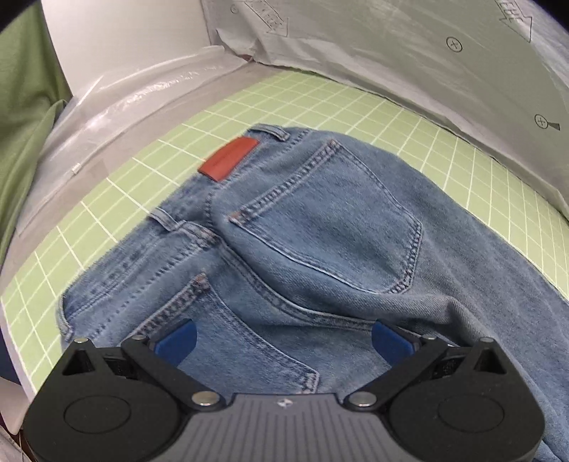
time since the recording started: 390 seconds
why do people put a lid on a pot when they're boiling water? the lid keeps the heat in so the water boils faster.
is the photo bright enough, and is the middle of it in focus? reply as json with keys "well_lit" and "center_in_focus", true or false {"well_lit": true, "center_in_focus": true}
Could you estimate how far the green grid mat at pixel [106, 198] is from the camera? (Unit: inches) It's about 10.4 in away.
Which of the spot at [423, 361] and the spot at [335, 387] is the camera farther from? The spot at [335, 387], it's more distant.
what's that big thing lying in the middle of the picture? it's a pair of blue denim jeans.
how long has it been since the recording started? 390 seconds
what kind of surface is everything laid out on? a light green surface with a grid pattern
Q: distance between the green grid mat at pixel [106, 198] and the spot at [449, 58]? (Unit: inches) 21.6 in
